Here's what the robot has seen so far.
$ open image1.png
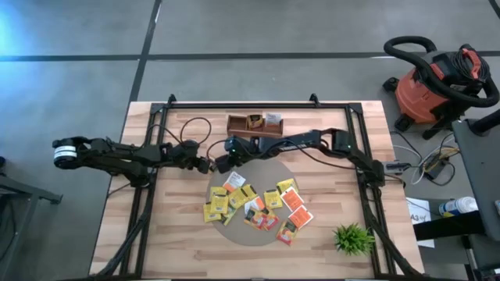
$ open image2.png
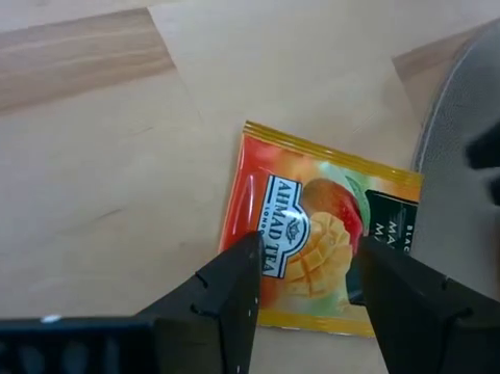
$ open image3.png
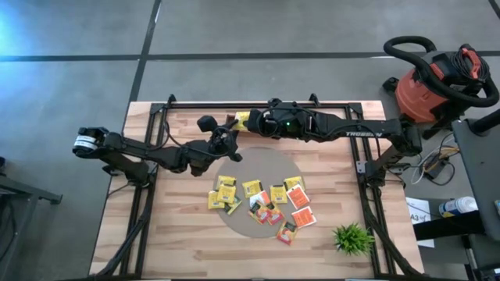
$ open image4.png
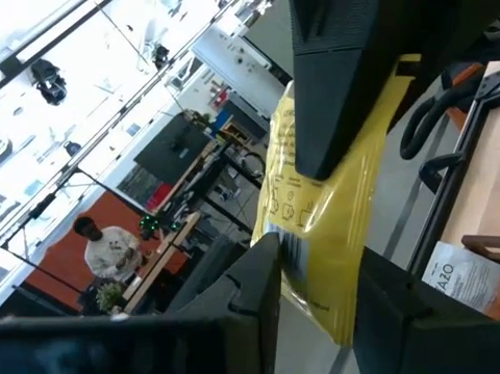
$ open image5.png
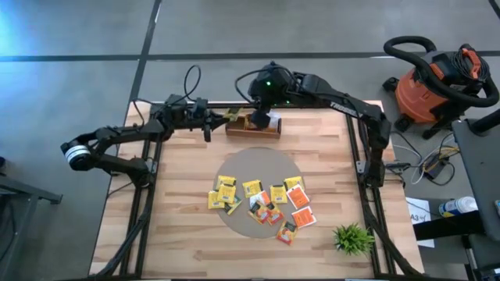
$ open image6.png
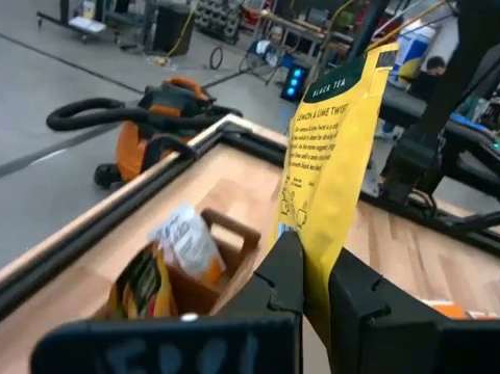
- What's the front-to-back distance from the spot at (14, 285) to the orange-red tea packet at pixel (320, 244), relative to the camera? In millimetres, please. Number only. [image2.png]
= 29
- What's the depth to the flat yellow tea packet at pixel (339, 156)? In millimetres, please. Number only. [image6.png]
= 83
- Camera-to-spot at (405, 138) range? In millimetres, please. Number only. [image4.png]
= 1827
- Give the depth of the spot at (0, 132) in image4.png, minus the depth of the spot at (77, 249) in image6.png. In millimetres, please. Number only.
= 3347
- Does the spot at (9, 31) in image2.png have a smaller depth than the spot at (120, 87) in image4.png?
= Yes
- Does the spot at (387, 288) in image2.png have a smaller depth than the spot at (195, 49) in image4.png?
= Yes
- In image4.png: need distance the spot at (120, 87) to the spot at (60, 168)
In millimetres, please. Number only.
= 1211
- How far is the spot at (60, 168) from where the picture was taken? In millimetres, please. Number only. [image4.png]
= 4138
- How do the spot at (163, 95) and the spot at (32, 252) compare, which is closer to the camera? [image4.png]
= spot at (32, 252)
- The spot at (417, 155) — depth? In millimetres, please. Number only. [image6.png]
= 570
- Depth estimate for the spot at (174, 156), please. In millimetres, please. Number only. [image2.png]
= 101
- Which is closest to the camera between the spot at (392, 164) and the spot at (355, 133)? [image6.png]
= spot at (355, 133)
